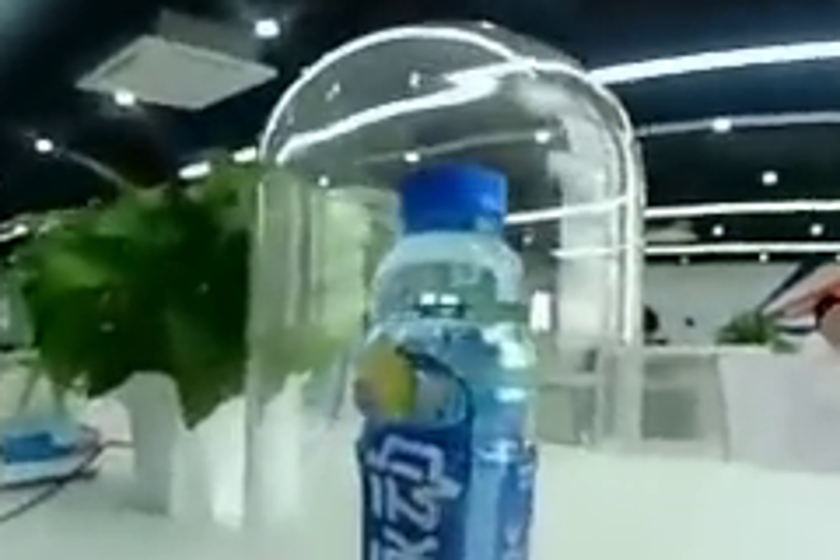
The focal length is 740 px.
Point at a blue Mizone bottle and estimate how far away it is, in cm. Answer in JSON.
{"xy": [449, 456], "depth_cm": 25.0}
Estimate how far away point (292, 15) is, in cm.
353.3
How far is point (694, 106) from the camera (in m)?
4.387
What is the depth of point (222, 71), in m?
3.827
